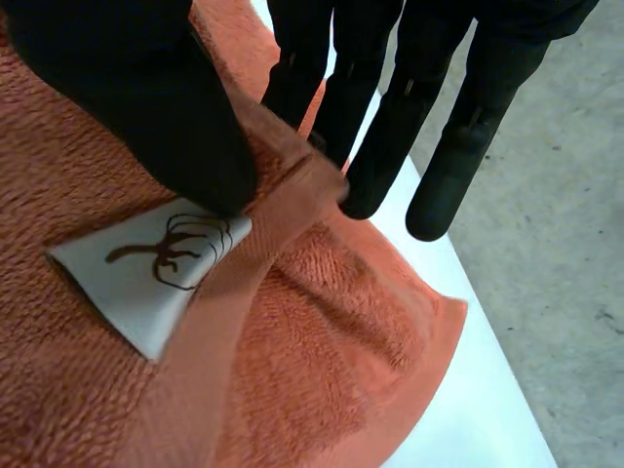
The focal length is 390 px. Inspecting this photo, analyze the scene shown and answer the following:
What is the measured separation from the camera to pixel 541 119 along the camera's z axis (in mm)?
408

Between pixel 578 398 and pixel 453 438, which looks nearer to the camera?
pixel 453 438

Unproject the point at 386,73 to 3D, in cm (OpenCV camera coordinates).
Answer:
(10.2, -20.5, 50.0)

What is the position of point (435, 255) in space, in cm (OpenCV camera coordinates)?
(12.5, 2.5, 37.8)

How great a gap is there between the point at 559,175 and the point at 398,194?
18.4 centimetres

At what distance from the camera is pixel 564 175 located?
399 millimetres

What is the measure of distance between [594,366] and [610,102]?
267 mm

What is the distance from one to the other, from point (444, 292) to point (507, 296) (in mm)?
133

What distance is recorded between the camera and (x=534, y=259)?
41.7cm

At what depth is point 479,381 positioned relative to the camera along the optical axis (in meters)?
0.321

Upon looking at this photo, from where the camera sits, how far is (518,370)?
429 mm

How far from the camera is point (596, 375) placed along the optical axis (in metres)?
0.391

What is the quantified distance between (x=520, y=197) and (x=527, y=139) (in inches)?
2.47

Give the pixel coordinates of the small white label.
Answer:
(147, 274)

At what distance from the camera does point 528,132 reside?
0.415m

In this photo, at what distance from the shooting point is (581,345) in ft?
1.302
